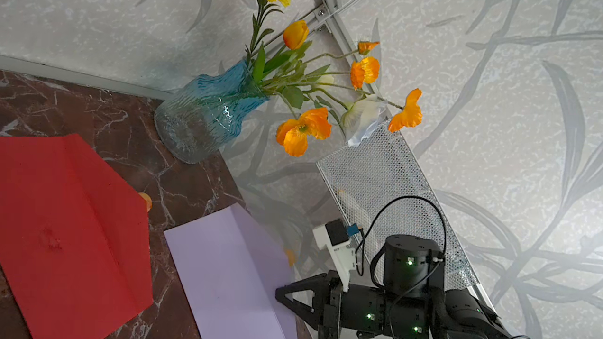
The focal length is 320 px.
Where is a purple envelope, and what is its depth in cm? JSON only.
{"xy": [230, 261], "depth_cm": 59.6}
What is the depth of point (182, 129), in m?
0.575
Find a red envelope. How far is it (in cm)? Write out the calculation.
Position in the image: (63, 215)
Endpoints: (32, 137), (114, 330)
Span in the image = sqrt((114 - 32)^2 + (330 - 137)^2) = 210 px
Real span: about 21.9 cm
Depth = focal length * real span / span in the image = 320 * 21.9 / 210 = 33.4 cm
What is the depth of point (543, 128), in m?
0.660
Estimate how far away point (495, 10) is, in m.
0.663
